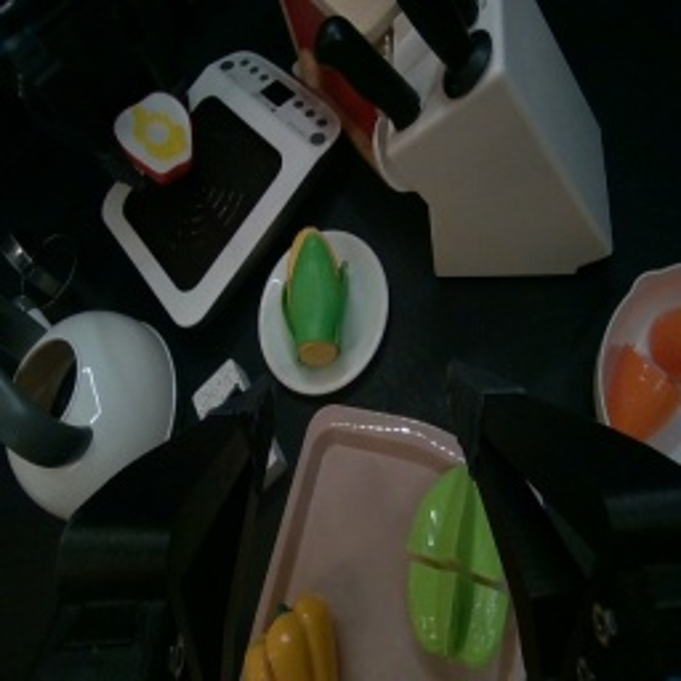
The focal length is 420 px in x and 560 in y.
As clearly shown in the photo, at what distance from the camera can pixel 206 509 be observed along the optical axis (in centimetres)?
6.2

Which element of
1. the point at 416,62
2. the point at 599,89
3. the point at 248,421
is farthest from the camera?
the point at 599,89

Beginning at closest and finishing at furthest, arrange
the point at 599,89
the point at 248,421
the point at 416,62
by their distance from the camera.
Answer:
the point at 248,421 < the point at 416,62 < the point at 599,89

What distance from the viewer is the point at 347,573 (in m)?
0.259

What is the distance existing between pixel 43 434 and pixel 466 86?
26.7cm

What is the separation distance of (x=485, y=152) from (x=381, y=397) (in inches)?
5.23

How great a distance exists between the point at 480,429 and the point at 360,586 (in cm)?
20.0

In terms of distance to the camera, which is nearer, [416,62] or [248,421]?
[248,421]

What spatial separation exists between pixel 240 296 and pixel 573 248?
24.1cm

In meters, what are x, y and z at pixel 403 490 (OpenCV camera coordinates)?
(0.038, 0.073, 0.265)

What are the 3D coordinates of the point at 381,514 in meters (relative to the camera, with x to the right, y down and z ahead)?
(0.025, 0.084, 0.265)

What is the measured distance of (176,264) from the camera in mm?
329

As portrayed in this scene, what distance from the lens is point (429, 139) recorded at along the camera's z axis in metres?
0.217

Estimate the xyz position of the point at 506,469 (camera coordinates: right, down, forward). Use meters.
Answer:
(0.031, 0.019, 0.079)

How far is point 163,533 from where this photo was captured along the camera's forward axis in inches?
1.99

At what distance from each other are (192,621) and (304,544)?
0.733ft

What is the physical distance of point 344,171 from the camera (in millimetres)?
356

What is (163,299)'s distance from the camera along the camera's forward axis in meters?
0.324

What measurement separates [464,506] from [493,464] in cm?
14.8

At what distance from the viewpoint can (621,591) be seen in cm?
4.6

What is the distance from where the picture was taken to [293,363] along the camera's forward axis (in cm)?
30.6

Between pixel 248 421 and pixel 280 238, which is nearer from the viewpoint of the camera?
pixel 248 421

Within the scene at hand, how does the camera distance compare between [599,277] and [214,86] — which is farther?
[214,86]
